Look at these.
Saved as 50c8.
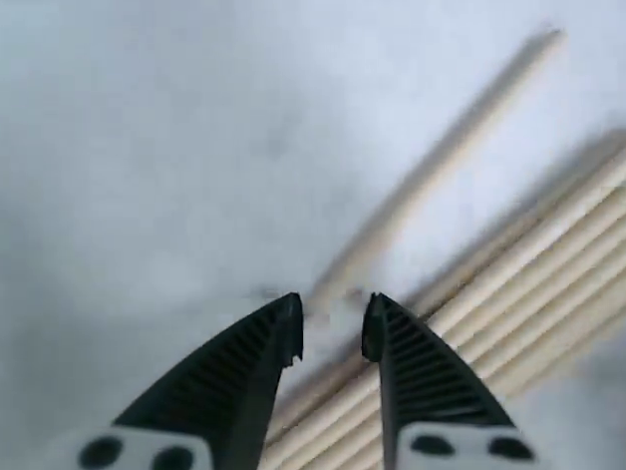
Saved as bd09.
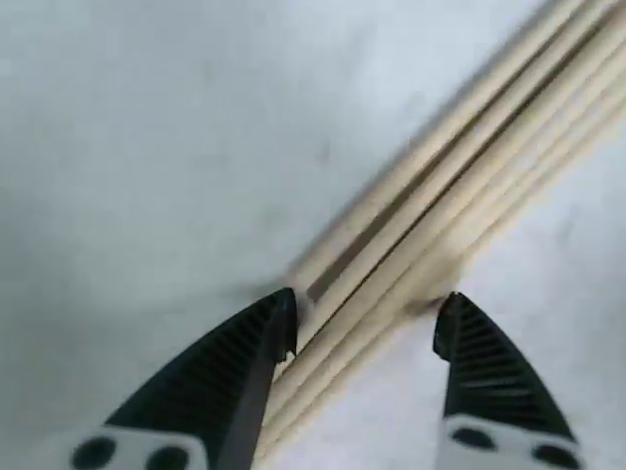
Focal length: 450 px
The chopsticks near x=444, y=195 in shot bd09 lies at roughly 12.6 cm from the camera.
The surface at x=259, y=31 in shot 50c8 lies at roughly 12.5 cm from the camera.
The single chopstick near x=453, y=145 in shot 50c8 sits 12.9 cm from the camera.
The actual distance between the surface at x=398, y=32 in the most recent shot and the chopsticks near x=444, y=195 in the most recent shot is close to 4.4 cm.
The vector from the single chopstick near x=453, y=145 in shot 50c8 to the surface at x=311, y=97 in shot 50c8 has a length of 4.3 cm.
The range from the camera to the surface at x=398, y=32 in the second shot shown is 11.3 cm.
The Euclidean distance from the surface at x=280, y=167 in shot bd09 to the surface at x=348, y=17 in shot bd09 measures 4.2 cm.
